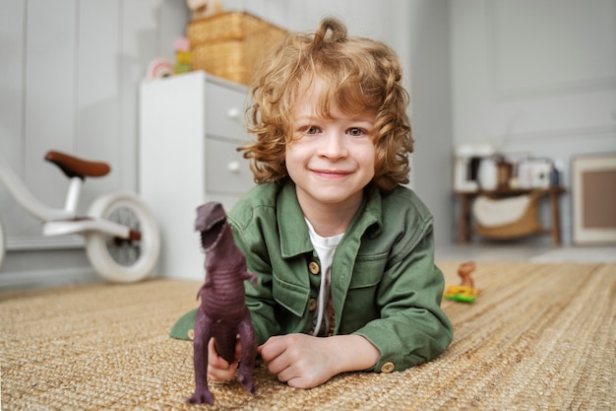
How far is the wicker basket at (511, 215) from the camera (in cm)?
308.4
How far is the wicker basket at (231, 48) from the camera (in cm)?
168.7
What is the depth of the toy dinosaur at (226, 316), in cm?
43.9
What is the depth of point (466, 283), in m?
1.106
